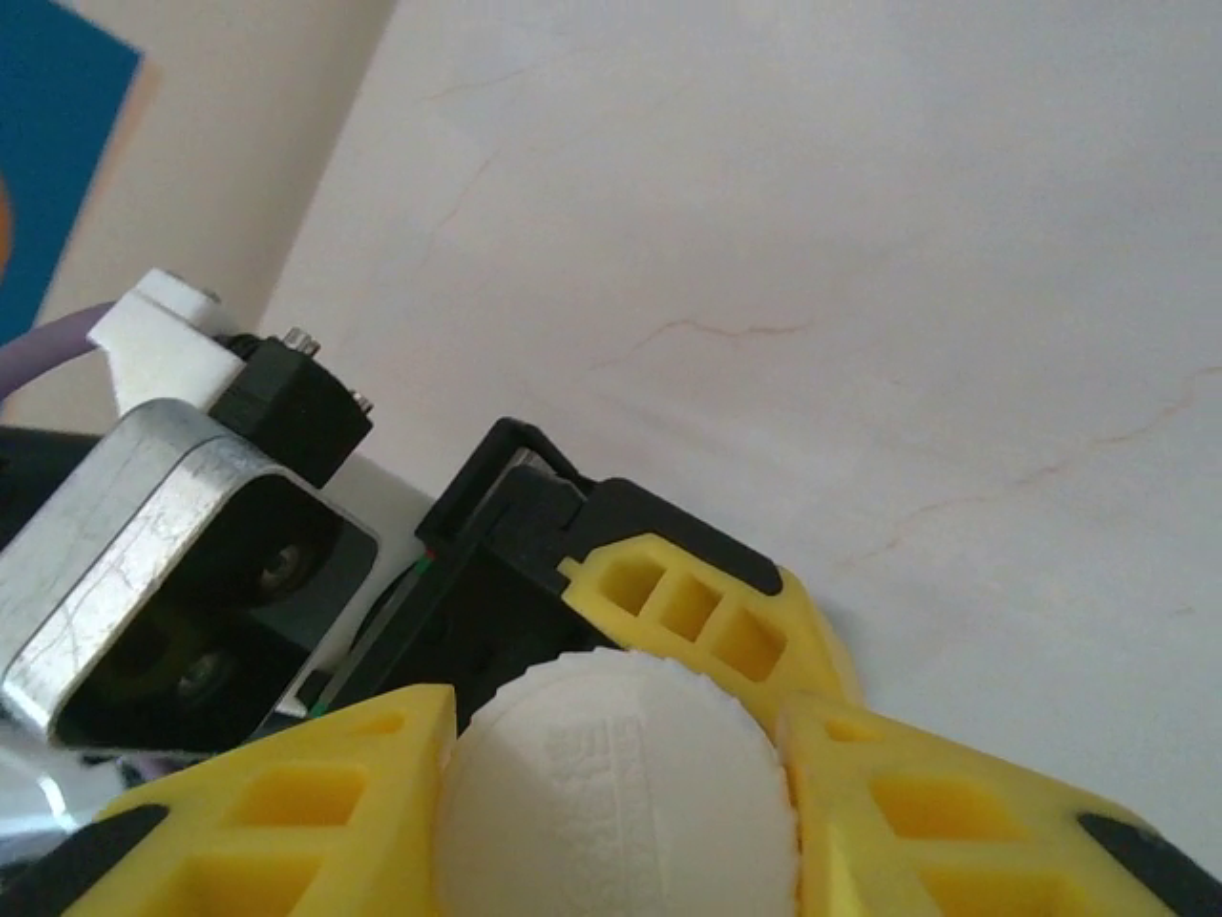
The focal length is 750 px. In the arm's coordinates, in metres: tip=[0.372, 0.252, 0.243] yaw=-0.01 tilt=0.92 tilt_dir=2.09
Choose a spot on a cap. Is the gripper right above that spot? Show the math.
Cap: pixel (623, 763)
Going straight down, the gripper lands at: (618, 726)
Error right in the image ≈ 0.009 m
Error up in the image ≈ -0.003 m
Image right, in the arm's axes = (cos(yaw), sin(yaw)) = (cos(-0.01), sin(-0.01)) = (1.000, -0.010)
Image up, in the arm's axes = (-sin(yaw), cos(yaw)) = (0.010, 1.000)
Move = error right * image right + error up * image up = 0.009 * (1.000, -0.010) + (-0.003) * (0.010, 1.000) = (0.009, -0.003) m
New position = tip + move = (0.372, 0.252) + (0.009, -0.003) = (0.381, 0.249) m
Length of the move = sqrt(0.009^2 + (-0.003)^2) = 0.009 m
Lined up (within 0.02 m)? 0.009 < 0.02, so yes
